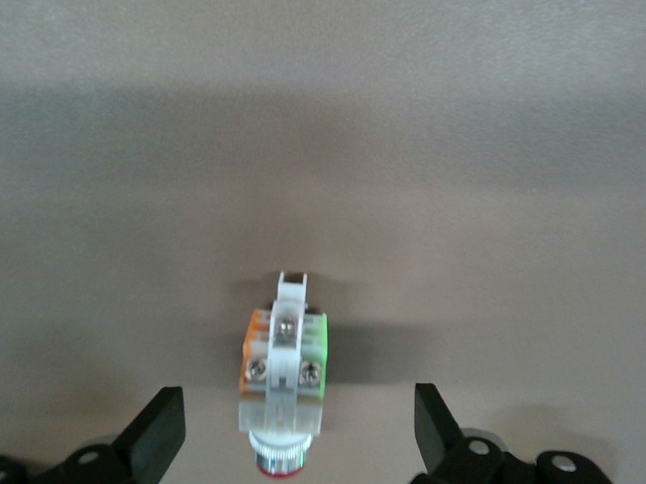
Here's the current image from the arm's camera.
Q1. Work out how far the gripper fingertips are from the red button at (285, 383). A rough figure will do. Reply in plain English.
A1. The separation between the fingertips and the red button at (285, 383) measures 0.03 metres.

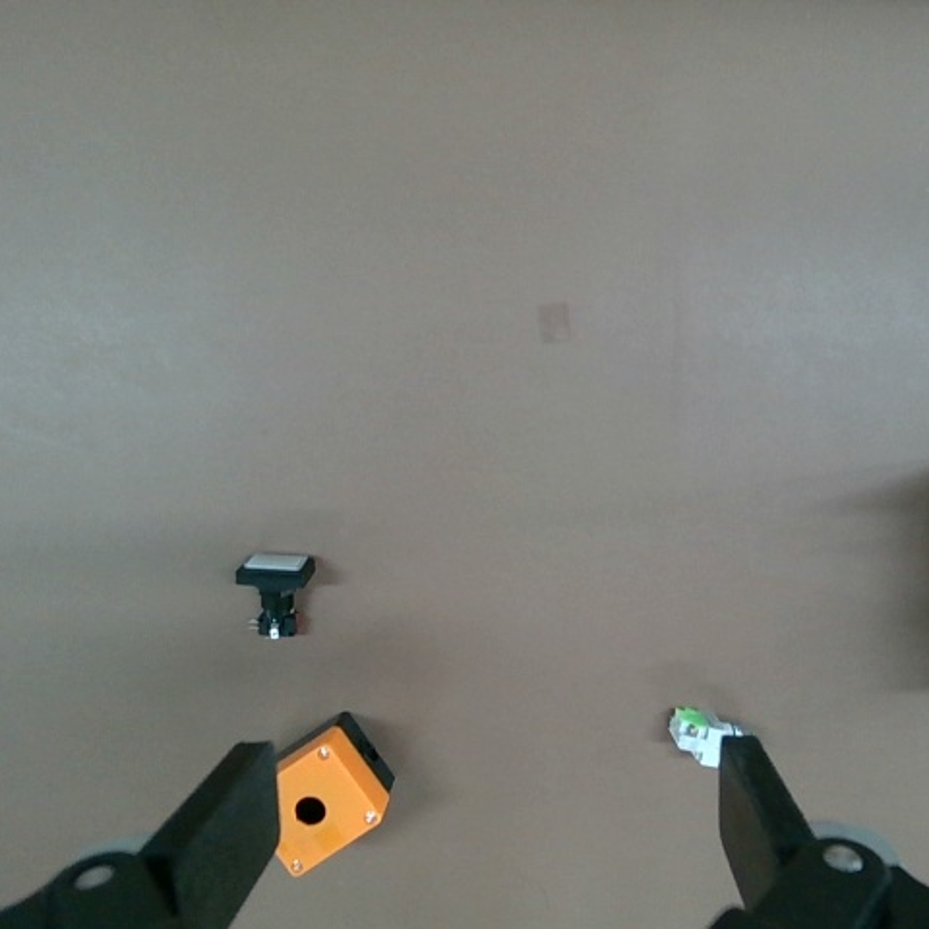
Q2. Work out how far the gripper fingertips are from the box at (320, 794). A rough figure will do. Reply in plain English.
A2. The separation between the fingertips and the box at (320, 794) measures 0.43 metres.

